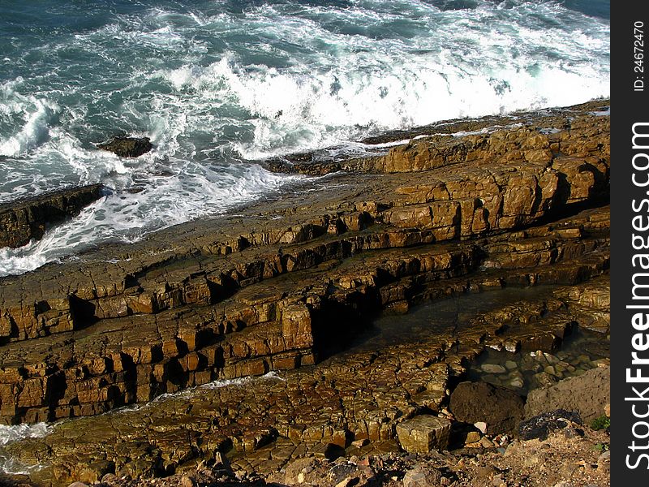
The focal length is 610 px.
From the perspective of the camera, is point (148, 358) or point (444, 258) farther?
point (444, 258)

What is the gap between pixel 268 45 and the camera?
3554 centimetres

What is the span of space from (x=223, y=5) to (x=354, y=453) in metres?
35.5

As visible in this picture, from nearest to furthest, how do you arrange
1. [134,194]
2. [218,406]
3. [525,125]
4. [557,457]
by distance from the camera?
[557,457] → [218,406] → [134,194] → [525,125]

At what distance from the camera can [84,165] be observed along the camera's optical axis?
23686 millimetres

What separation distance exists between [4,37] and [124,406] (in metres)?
26.7

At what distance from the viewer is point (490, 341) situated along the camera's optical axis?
50.2 feet

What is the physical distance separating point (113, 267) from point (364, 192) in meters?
8.05

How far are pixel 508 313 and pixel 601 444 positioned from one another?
227 inches

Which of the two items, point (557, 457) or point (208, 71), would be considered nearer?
point (557, 457)

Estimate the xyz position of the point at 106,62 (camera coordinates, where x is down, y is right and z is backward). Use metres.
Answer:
(-9.31, -11.24, -31.47)

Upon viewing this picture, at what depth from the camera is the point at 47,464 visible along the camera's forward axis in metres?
12.0

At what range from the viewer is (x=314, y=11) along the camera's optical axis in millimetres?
41588

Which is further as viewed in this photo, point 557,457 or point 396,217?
point 396,217

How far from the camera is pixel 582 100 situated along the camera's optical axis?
3391cm

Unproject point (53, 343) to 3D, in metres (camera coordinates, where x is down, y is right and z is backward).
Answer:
(2.27, -6.16, -13.83)

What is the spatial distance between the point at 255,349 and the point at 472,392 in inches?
193

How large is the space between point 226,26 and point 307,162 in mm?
17590

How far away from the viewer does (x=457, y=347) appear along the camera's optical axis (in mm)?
15027

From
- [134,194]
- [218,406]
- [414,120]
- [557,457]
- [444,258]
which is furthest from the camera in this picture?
[414,120]

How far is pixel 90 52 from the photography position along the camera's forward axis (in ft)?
105

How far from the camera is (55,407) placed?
43.0 feet

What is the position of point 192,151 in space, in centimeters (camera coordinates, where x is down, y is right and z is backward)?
(-385, -551, -2555)
